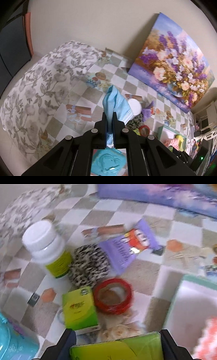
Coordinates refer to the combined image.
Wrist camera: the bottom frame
Comparing the turquoise box @ 0,345 with the white tray @ 190,293, the object at greater depth is the white tray.
From where the picture was taken, the spot at 163,214 is about 33 cm away.
A string stretched from the white tray @ 190,293 to the turquoise box @ 0,345 would measure 26 cm.
From the lens, the spot at 209,326 is about 13 cm away.
Out of the spot at 162,319 and the spot at 53,307, the one further from the camera is the spot at 53,307.
Of the spot at 49,216 and the spot at 167,257, the one nearer the lens is the spot at 167,257.
The depth at the spot at 137,326 is 21 cm.
